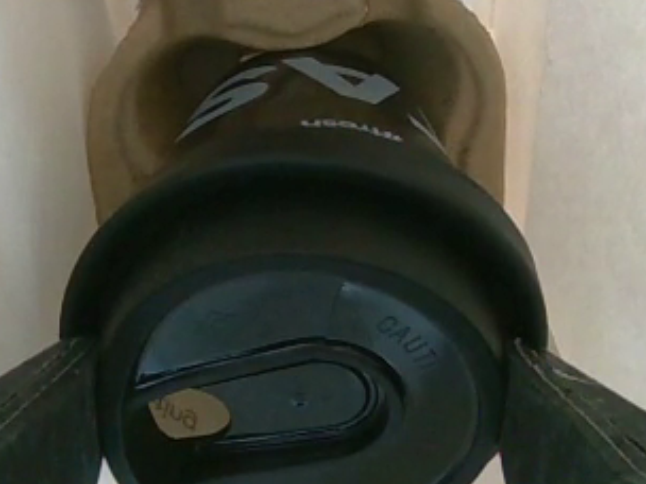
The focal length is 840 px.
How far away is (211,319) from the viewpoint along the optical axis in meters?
0.137

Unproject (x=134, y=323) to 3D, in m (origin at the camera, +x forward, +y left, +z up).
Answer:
(0.136, 0.031, -0.013)

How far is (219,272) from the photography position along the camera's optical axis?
0.132 meters

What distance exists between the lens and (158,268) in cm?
13.7

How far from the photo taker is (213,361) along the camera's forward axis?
0.465 feet

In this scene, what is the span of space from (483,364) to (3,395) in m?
0.075

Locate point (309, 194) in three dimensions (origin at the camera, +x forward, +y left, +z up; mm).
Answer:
(140, 2, 8)

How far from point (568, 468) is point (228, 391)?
5.9 cm

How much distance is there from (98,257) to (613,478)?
0.298 feet

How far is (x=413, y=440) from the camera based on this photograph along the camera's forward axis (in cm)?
14.7

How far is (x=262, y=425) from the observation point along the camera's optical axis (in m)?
0.151

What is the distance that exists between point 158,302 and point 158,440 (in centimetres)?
3.3

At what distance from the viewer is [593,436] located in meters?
0.107

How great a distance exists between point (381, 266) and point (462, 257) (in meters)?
0.018

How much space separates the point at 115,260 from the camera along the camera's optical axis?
14.6cm

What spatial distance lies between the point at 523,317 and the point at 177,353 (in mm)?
59

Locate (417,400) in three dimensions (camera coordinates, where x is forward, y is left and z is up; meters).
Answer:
(0.143, -0.016, -0.027)

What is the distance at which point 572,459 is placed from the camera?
0.112 meters
